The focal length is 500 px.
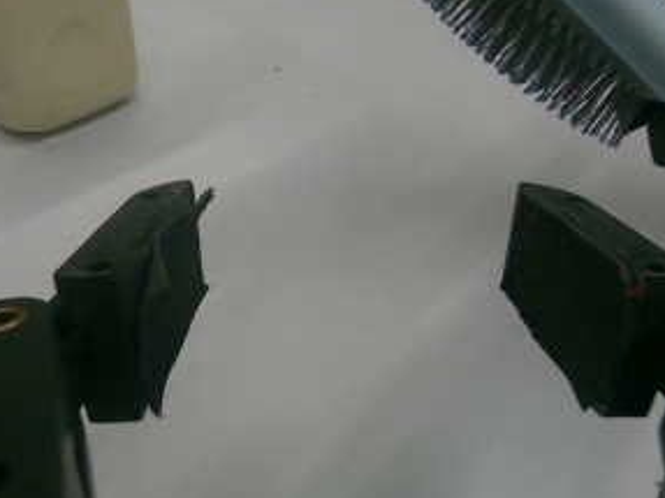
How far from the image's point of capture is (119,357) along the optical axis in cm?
7.8

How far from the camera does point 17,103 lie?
237mm

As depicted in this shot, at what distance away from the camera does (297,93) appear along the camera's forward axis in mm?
326

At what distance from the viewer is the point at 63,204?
0.760 feet

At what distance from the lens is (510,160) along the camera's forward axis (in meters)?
0.310

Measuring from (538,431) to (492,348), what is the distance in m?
0.037

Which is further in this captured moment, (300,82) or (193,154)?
(300,82)

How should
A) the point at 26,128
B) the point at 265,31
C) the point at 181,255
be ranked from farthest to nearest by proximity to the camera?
the point at 265,31
the point at 26,128
the point at 181,255

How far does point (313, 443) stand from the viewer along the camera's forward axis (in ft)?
0.568

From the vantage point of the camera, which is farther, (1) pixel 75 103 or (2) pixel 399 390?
(1) pixel 75 103

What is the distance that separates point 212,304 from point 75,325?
13.2 cm

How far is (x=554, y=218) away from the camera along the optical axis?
0.303ft

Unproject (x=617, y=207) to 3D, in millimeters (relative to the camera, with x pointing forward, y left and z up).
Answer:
(293, -166, 24)

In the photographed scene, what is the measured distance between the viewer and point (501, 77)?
0.384 metres

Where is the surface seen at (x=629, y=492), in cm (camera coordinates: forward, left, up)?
(17.8, -10.6, -8.7)

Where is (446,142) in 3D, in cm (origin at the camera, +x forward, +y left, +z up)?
(31.2, -7.0, 6.6)

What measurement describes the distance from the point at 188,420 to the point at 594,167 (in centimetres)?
28.3

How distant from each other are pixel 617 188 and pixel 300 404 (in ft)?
0.795

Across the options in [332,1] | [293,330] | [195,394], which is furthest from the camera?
[332,1]

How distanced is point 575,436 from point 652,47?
0.139 metres

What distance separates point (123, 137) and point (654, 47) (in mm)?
242

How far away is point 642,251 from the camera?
0.265ft

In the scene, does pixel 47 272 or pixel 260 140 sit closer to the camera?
pixel 47 272
